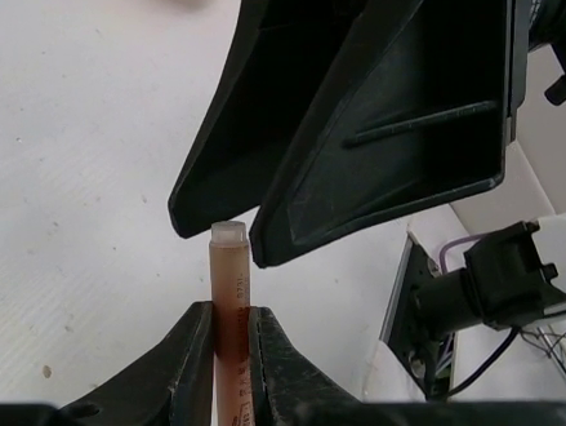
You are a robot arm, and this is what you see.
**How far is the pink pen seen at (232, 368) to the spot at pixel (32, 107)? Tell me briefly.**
About 0.219 meters apart.

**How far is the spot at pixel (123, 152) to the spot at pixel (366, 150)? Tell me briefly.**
About 0.232 meters apart.

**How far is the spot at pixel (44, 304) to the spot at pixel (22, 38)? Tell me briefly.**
About 0.168 meters apart.

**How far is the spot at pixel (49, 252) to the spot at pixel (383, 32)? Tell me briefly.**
About 0.205 meters apart.

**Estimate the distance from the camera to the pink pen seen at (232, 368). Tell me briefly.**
Looks like 0.145 meters.

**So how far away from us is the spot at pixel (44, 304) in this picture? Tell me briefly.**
Looks like 0.240 meters.

